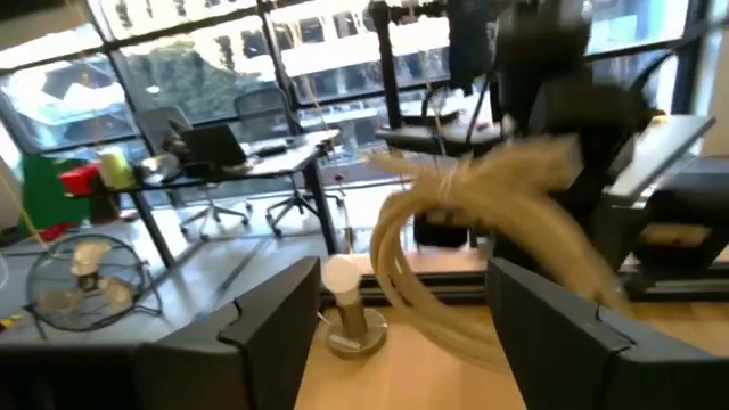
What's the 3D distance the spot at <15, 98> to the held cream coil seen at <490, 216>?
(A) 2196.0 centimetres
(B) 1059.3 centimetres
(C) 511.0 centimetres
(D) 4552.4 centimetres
C
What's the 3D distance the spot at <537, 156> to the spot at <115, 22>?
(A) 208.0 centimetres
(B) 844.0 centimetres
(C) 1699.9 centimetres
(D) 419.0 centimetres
D
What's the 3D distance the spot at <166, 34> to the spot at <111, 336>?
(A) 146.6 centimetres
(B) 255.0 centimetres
B
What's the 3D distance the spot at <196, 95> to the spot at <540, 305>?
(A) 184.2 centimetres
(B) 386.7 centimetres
B
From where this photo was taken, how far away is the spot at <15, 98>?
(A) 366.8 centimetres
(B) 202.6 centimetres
A
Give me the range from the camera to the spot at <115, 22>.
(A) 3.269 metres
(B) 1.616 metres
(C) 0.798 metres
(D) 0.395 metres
A
